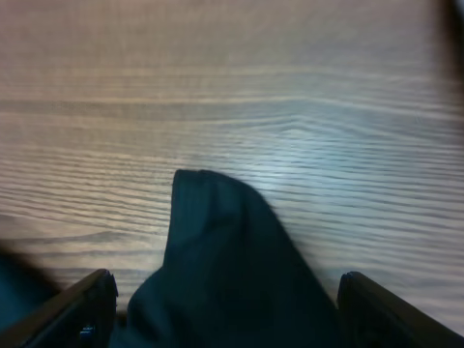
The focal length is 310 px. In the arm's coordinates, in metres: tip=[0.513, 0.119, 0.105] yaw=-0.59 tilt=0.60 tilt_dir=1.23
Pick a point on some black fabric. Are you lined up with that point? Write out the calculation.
Black fabric: at (234, 294)
Going straight down, the gripper lands at: (254, 252)
Offset right in the image ≈ -0.013 m
Offset up in the image ≈ -0.026 m
Image right, in the arm's axes = (cos(yaw), sin(yaw)) = (cos(-0.59), sin(-0.59)) = (0.831, -0.556)
Image up, in the arm's axes = (-sin(yaw), cos(yaw)) = (0.556, 0.831)
Move = offset right × image right + offset up × image up = -0.013 × (0.831, -0.556) + (-0.026) × (0.556, 0.831) = (-0.025, -0.014) m
New position = tip + move = (0.513, 0.119) + (-0.025, -0.014) = (0.488, 0.105) m
Length of the move = √((-0.025)² + (-0.014)²) = 0.029 m
Lined up (within 0.02 m)? 0.029 ≥ 0.02, so no
